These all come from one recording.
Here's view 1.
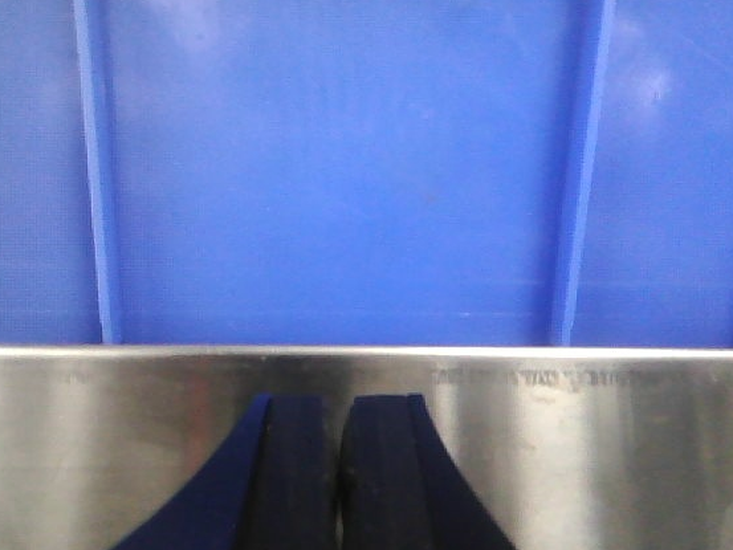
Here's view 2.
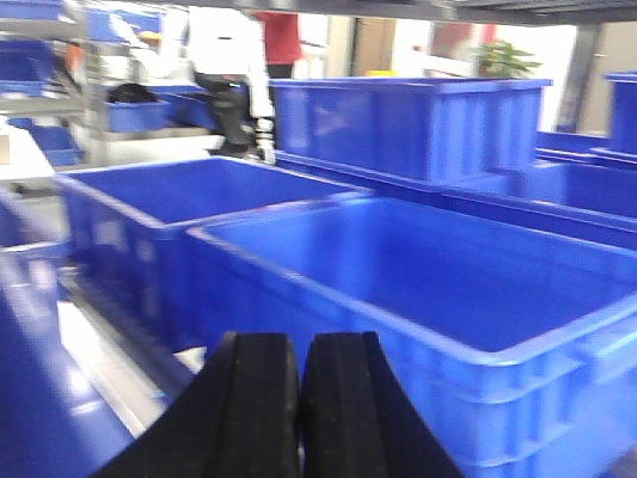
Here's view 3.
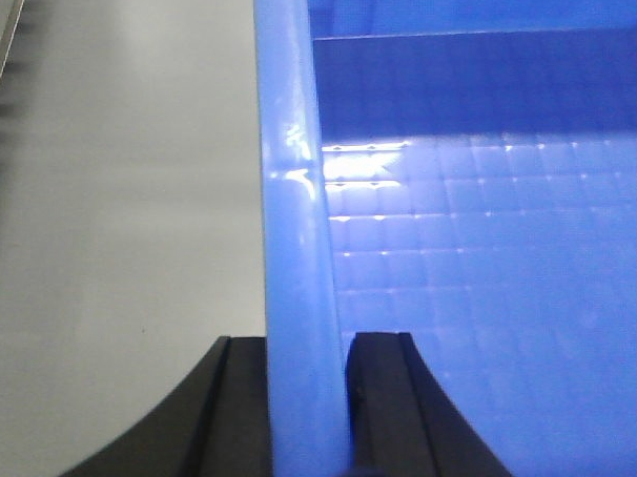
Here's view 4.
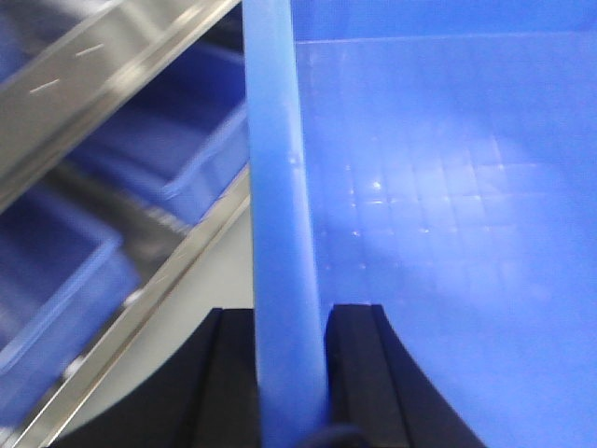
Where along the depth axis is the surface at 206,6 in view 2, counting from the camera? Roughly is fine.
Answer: about 954 mm
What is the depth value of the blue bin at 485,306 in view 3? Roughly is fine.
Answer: about 255 mm
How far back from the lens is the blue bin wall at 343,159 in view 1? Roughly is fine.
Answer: about 195 mm
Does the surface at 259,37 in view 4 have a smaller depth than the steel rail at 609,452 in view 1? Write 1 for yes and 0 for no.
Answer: 1
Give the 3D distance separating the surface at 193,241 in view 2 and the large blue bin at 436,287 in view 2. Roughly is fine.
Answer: about 316 mm
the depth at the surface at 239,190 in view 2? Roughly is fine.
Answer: about 1074 mm
